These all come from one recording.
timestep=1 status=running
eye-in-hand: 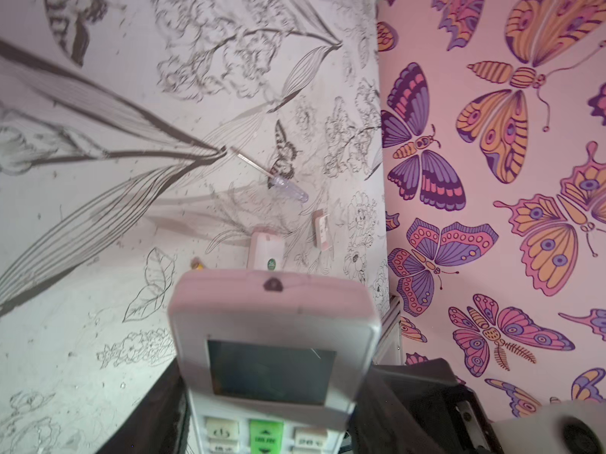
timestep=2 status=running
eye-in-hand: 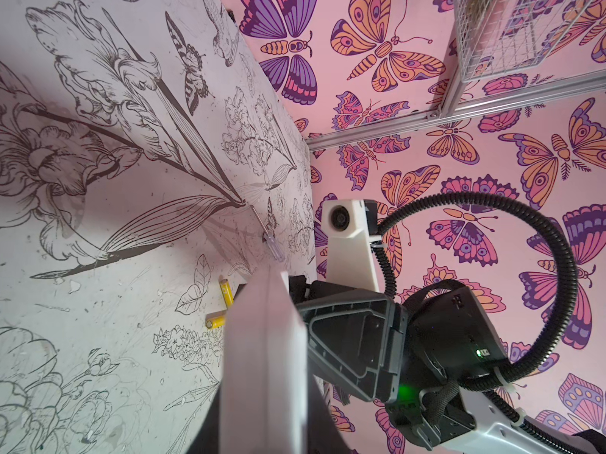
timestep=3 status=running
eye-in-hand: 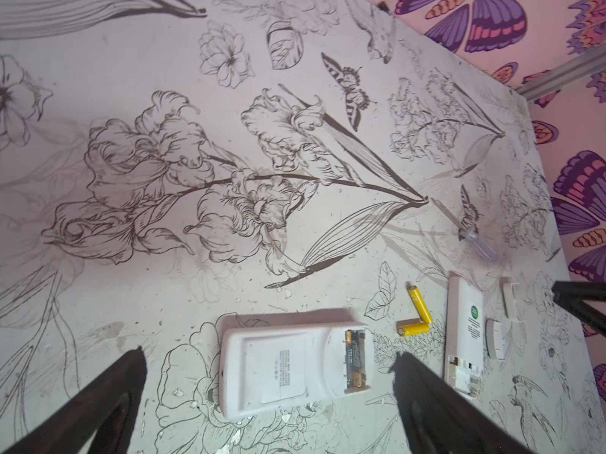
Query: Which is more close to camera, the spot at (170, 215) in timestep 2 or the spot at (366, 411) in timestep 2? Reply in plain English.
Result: Going with the spot at (170, 215) in timestep 2.
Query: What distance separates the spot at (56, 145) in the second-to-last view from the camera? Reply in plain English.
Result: About 5.6 inches.
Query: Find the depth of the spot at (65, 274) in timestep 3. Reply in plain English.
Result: Its depth is about 5.6 inches.
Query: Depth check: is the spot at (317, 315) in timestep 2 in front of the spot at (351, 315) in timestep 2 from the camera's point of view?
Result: yes
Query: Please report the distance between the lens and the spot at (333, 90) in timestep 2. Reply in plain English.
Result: The spot at (333, 90) in timestep 2 sits about 26.2 inches away.
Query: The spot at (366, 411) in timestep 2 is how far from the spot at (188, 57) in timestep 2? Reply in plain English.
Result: Around 35.7 inches.
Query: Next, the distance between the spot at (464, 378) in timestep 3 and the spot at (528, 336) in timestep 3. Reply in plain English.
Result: Best guess: 8.6 inches.
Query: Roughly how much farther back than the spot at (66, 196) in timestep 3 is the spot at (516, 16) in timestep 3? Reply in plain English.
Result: Estimated 14.4 inches.
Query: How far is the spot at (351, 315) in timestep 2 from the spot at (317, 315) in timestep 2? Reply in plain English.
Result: Around 1.4 inches, point to point.
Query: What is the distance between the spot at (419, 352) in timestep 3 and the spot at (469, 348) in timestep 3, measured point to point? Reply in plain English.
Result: Looks like 2.7 inches.
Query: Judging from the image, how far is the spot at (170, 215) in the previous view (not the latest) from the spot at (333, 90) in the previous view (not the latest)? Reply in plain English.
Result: About 22.6 inches apart.
